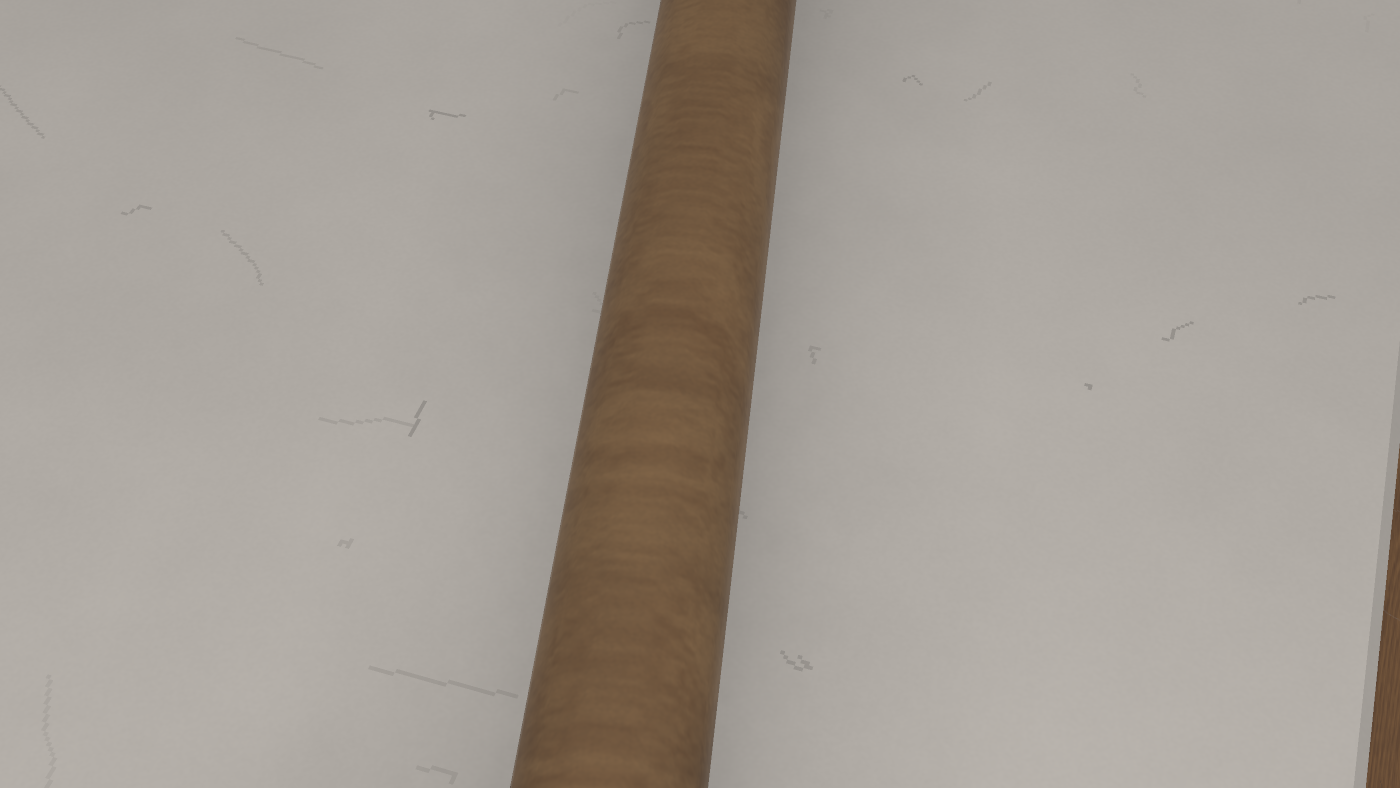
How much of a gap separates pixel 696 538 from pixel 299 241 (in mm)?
109

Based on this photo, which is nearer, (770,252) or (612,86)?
(770,252)

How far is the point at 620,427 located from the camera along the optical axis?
26.8 cm

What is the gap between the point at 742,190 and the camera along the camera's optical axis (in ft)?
0.996

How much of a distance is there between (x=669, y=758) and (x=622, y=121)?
15.0 centimetres

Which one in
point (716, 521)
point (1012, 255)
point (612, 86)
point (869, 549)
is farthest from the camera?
point (612, 86)

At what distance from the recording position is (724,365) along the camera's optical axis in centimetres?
27.9

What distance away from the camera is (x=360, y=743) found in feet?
0.858

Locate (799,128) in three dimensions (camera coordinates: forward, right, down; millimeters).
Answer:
(349, 18, -49)

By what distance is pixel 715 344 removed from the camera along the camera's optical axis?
280 mm

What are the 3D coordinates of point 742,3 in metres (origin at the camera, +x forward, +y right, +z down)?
(0.333, 0.007, -0.068)

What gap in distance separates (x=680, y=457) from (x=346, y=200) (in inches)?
4.03

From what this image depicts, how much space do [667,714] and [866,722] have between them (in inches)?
1.52

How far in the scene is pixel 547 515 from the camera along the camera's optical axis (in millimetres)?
288

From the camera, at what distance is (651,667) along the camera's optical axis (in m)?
0.241

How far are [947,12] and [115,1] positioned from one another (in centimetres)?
16.3

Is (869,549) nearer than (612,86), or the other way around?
(869,549)

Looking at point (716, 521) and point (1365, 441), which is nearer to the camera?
point (716, 521)

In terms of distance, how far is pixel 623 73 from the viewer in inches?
14.16

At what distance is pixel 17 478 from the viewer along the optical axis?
0.292 meters

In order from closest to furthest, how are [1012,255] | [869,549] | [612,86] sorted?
[869,549], [1012,255], [612,86]

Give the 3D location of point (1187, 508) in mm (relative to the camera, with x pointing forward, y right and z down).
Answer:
(290, 74, 17)
